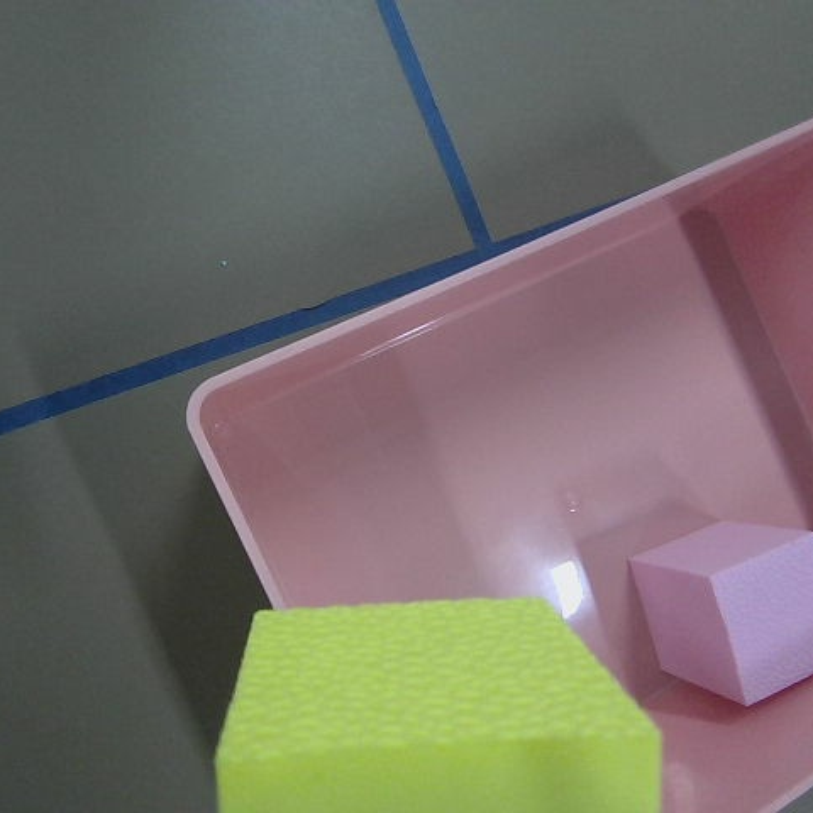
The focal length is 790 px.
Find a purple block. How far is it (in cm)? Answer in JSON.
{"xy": [739, 600], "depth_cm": 34.8}
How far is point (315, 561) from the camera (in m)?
0.372
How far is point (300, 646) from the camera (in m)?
0.104
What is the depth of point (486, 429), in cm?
39.5
